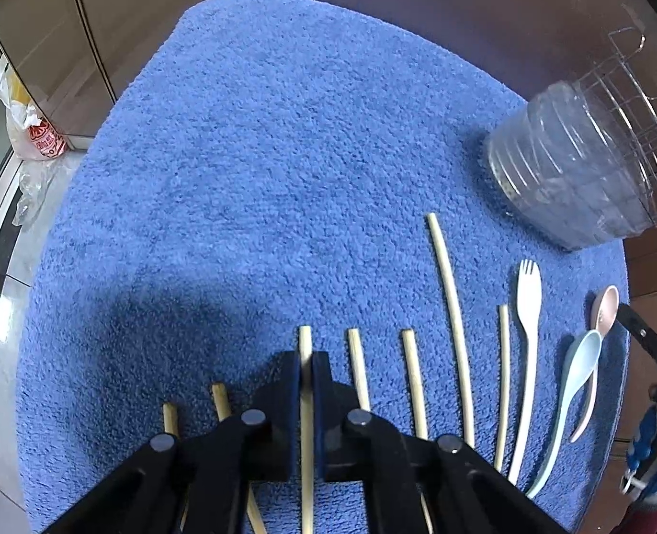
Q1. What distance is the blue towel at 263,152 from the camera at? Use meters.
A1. 0.140

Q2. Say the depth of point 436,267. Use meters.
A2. 0.151

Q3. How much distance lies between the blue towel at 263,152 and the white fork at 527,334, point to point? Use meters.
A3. 0.190

